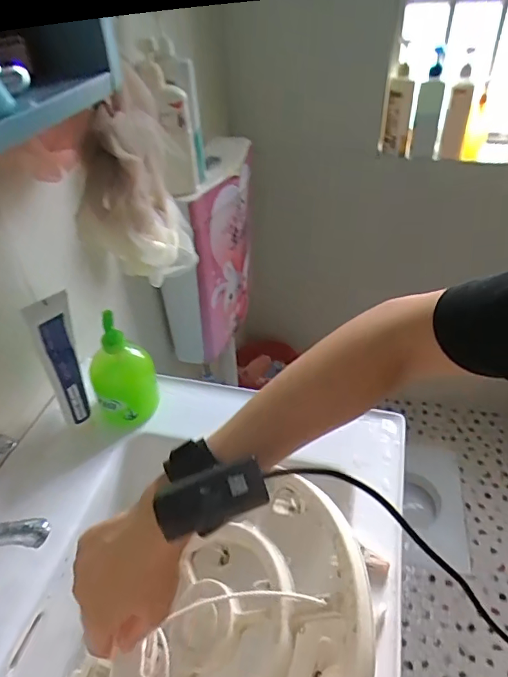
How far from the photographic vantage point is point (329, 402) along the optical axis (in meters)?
0.357

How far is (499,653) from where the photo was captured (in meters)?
1.108

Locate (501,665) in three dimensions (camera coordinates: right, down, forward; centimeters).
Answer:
(57.3, 75.6, 109.2)

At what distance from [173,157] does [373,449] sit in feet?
1.721

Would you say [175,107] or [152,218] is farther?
[175,107]

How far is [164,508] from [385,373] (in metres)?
0.182

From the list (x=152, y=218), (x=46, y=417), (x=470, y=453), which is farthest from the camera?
(x=470, y=453)

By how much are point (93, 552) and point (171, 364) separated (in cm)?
68.2

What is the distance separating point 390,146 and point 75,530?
1.075 m

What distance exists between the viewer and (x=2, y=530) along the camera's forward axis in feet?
1.437

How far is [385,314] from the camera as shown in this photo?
35.5cm

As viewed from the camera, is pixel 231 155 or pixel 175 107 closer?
pixel 175 107

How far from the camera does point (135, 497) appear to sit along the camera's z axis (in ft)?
1.908

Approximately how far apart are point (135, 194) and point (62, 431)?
1.065 ft

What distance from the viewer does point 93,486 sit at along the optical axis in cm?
56.4

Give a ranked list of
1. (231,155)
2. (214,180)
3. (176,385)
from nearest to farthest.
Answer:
(176,385)
(214,180)
(231,155)

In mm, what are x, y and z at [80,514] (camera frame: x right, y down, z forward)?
(-199, 202, 543)

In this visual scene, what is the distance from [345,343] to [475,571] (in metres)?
1.200

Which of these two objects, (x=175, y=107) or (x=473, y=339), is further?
(x=175, y=107)

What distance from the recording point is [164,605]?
33.7 cm

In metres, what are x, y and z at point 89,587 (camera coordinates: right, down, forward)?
(-0.117, 0.178, 0.337)

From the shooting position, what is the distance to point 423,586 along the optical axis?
4.022ft

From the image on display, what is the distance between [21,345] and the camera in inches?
22.01
